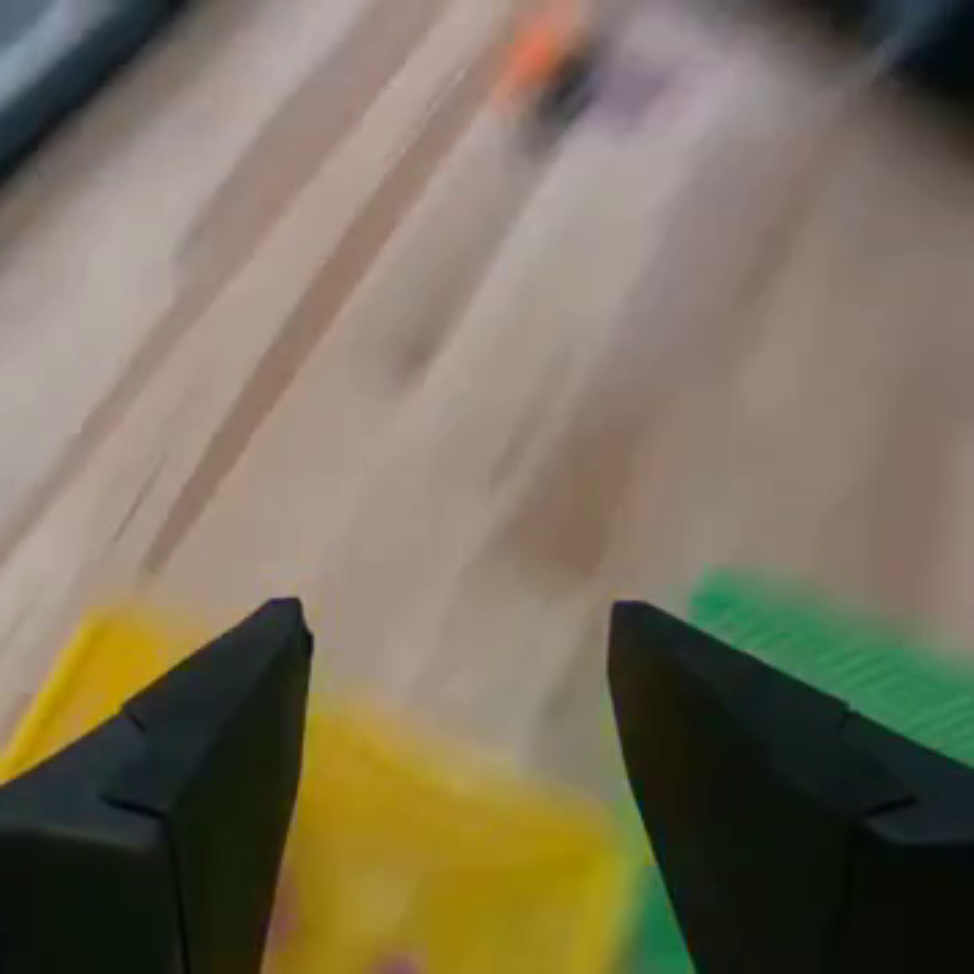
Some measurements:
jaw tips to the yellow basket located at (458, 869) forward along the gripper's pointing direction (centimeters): 10.8
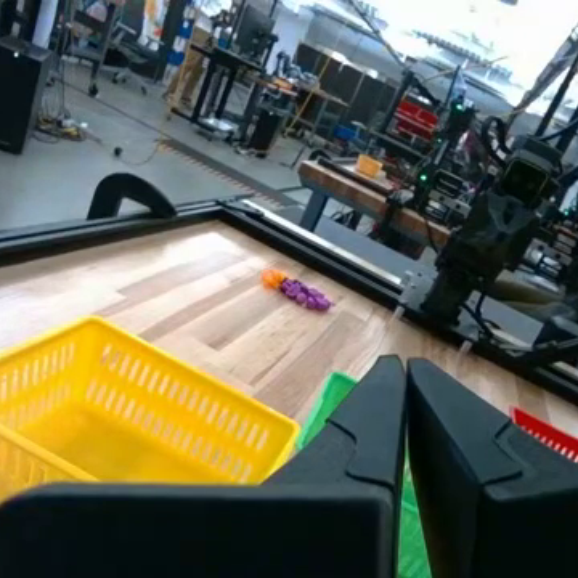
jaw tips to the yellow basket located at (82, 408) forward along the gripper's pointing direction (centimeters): 18.4
